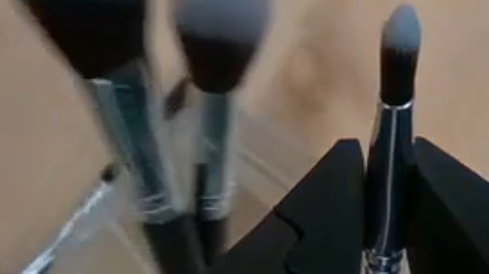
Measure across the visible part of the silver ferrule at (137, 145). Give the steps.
Actual size ~ 1.0 cm
Opposite edges: (115, 153), (162, 138)
Apparent size = sqrt((162 - 115)**2 + (153 - 138)**2) = 49 px
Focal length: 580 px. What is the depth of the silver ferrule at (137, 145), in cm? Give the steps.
Depth = focal length * actual size / apparent size = 580 * 1.0 / 49 = 11.8 cm
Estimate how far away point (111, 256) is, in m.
0.208
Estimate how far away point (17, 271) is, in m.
0.202
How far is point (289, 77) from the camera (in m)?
0.234
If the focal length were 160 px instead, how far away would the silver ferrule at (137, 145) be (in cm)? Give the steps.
Depth = focal length * actual size / apparent size = 160 * 1.0 / 49 = 3.3 cm
